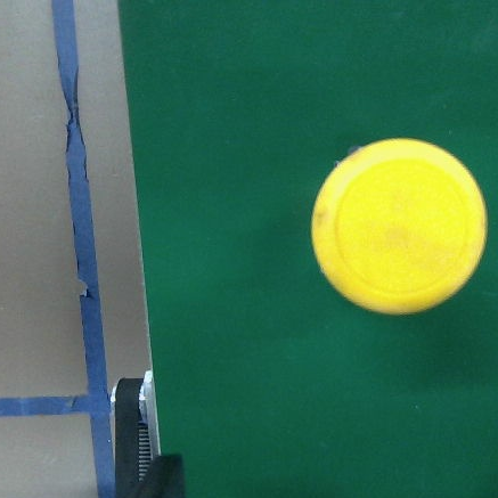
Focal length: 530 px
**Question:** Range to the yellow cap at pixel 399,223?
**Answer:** Approximately 15.2 cm.

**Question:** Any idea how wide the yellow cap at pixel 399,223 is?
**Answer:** I'd say 5.2 cm.

